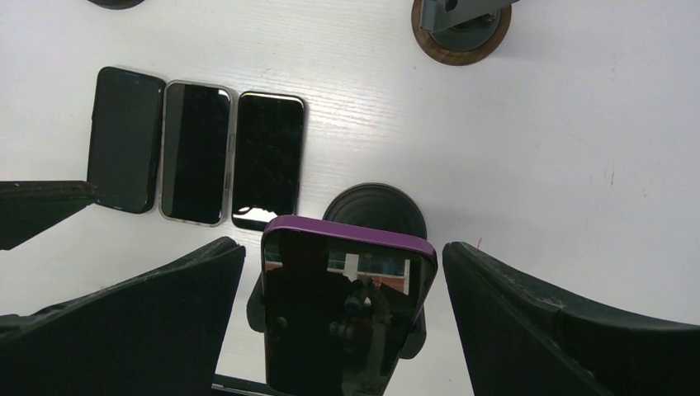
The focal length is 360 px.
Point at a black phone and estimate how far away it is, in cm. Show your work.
Pixel: (196, 177)
Edges: (192, 222), (199, 84)
Apparent size = √((199 − 192)² + (222 − 84)²) = 138 px
Real size ≈ 14.7 cm
Distance from the camera = focal length × real size / apparent size = 360 × 14.7 / 138 = 38.3 cm
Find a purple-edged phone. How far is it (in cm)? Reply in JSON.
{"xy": [348, 274], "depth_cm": 14.7}
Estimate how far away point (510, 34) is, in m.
0.343
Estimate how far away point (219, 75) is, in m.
0.372
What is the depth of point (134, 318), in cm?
7.1
